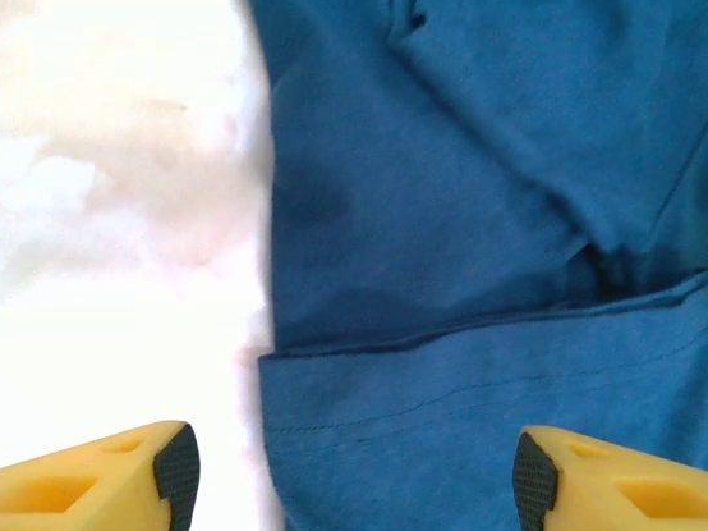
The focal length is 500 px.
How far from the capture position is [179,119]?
5.75 inches

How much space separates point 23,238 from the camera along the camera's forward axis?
12.8 centimetres

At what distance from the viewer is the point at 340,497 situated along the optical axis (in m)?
0.146

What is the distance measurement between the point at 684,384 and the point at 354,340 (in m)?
0.137

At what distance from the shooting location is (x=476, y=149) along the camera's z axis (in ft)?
0.561

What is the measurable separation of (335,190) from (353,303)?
0.113ft

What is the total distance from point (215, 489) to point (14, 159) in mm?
104

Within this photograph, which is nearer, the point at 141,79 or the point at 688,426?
the point at 141,79

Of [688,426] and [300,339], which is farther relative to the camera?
[688,426]

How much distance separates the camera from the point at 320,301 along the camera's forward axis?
15.0 cm

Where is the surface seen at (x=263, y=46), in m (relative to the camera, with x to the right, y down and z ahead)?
(-0.028, -0.068, 0.156)

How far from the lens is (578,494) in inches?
2.75

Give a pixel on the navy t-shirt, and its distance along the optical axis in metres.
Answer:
[488, 210], 0.173 metres

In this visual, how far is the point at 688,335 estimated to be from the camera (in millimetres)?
187

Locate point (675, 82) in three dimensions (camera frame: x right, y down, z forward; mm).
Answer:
(139, -79, 215)

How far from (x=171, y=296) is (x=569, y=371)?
0.130 metres

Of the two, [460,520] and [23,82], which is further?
[460,520]

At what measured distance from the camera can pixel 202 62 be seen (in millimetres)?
150
